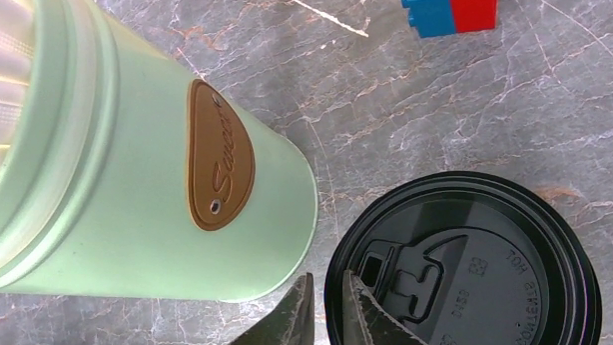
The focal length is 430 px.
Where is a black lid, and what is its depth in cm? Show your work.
Location: (462, 249)
Endpoints: (327, 274), (589, 261)
Size in the image = √((589 - 327)² + (274 - 261)²) = 262 px
True size ≈ 9.1 cm
Depth = focal length × true size / size in the image = 430 × 9.1 / 262 = 14.9 cm
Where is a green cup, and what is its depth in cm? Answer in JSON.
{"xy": [153, 204], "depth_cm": 13.8}
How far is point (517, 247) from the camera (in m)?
0.15
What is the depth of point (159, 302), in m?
0.28
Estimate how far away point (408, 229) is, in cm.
16.5
